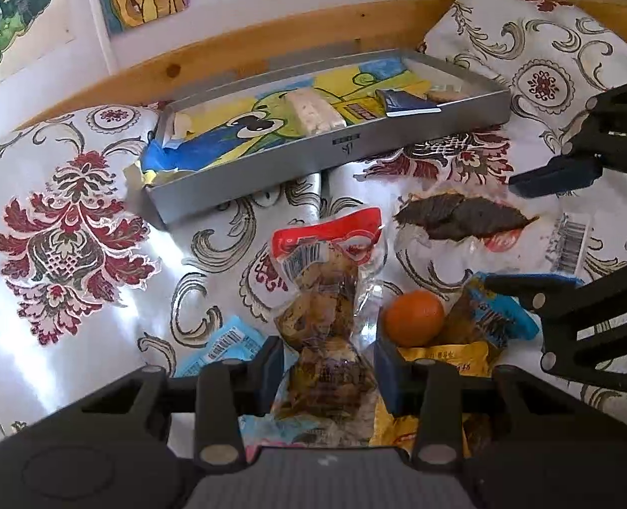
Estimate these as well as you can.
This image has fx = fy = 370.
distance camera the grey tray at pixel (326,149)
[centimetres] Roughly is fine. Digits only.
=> 30
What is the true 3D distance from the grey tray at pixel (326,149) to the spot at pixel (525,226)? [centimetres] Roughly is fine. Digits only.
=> 18
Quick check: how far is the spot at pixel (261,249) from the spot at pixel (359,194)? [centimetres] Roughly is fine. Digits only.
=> 9
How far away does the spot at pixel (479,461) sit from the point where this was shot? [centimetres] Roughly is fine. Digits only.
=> 5
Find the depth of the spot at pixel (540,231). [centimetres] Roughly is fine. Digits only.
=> 17
